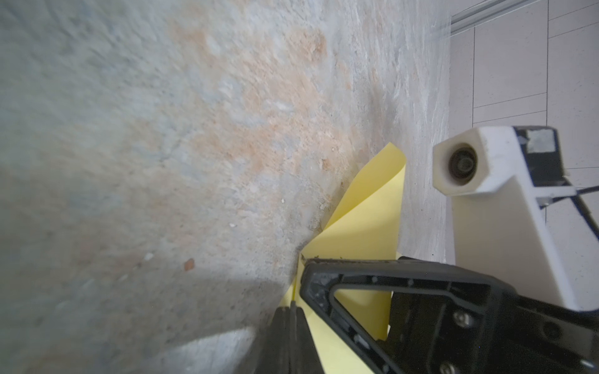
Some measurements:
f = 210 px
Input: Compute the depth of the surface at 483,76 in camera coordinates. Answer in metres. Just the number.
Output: 0.518
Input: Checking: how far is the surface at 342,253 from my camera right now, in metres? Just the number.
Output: 0.116
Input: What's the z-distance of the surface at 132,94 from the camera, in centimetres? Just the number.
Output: 5.3
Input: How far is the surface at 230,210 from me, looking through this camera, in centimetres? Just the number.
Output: 7.2
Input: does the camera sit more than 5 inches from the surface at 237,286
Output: no
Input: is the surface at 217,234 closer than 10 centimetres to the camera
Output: yes
